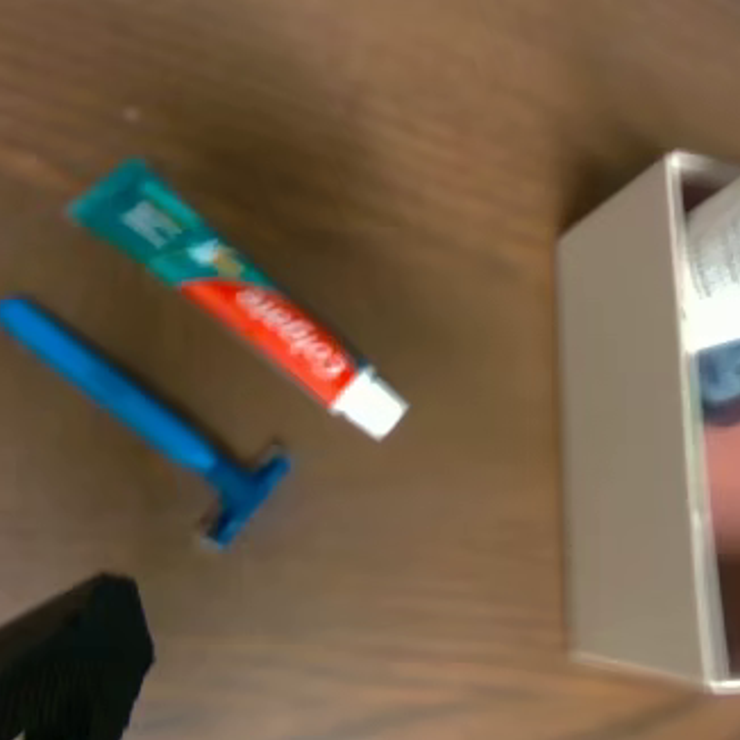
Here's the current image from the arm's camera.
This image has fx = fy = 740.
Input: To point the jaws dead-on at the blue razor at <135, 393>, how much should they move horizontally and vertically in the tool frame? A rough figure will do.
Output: Left 12 centimeters and down 6 centimeters.
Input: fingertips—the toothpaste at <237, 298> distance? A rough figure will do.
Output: 21 centimeters.
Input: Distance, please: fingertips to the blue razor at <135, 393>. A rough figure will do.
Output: 21 centimeters.
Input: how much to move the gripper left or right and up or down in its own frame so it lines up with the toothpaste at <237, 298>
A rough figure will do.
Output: Left 9 centimeters and down 4 centimeters.
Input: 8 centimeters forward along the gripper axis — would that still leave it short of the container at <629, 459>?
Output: Yes.
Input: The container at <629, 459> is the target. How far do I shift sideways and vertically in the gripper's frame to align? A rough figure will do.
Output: Right 6 centimeters and down 9 centimeters.
